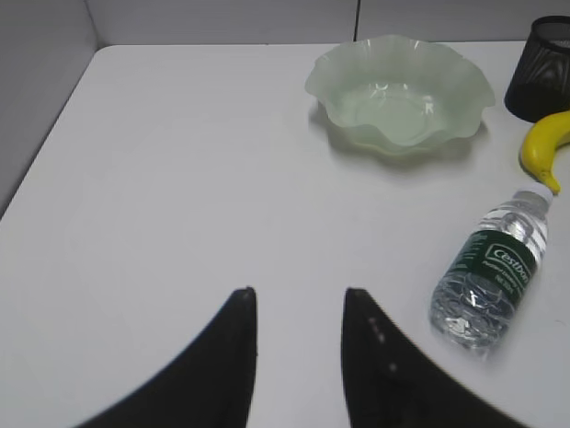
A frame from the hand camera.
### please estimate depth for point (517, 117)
56.6 cm

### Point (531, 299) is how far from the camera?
39.9 cm

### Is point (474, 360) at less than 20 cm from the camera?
no

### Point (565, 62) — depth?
49.5 cm

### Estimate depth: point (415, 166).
51.1 cm

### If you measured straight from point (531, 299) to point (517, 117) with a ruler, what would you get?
26.9 cm

